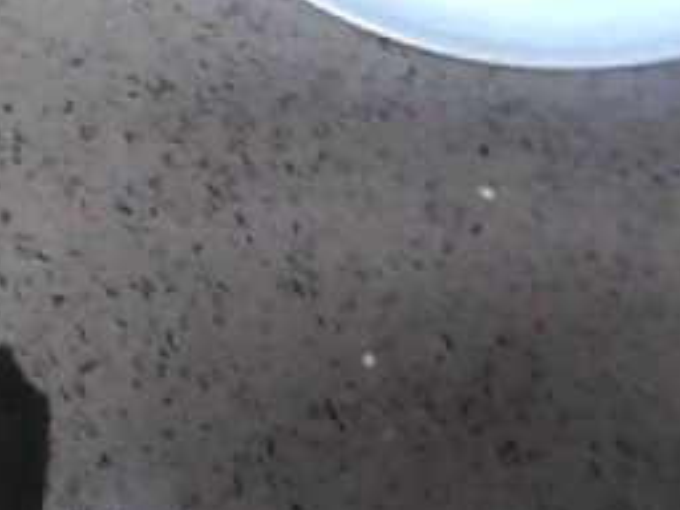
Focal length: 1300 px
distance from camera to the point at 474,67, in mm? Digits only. 245
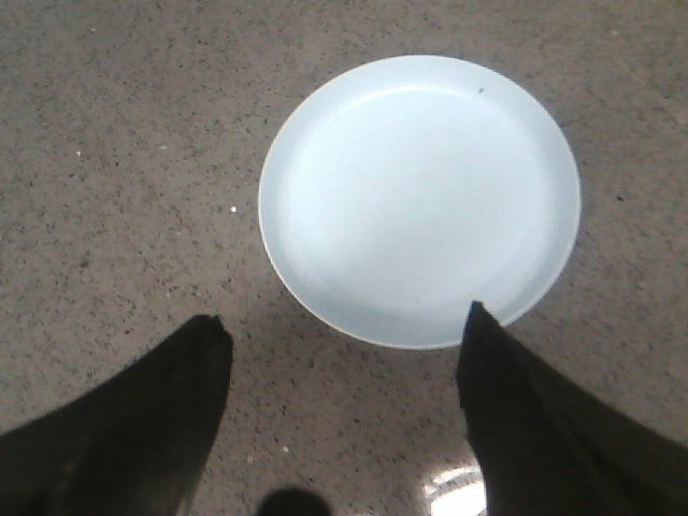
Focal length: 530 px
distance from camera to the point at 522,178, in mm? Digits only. 320
